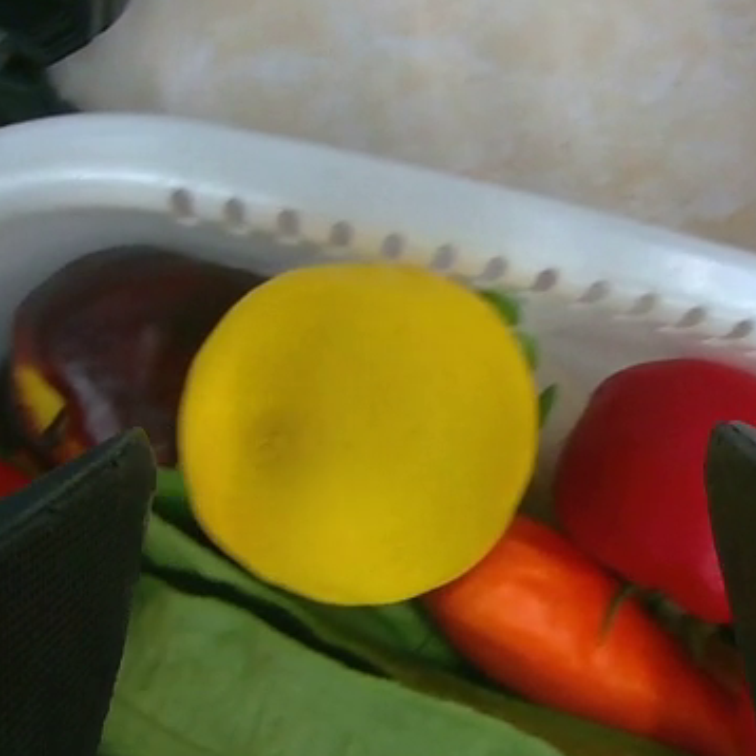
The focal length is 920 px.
Question: Can you estimate how wide the yellow lemon near (362, 402) actually is (millimeters)? A rough figure will do.
Answer: approx. 76 mm

